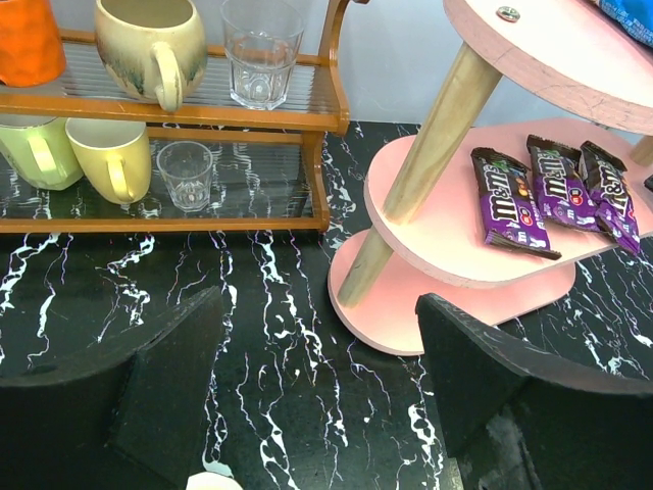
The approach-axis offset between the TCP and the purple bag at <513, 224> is 157 mm.
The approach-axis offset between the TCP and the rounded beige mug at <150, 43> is 277 mm.
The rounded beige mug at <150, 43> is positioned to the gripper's left.
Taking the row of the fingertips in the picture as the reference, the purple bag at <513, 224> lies above it.
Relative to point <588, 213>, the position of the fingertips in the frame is lower.
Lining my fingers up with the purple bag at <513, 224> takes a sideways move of 161 mm right.
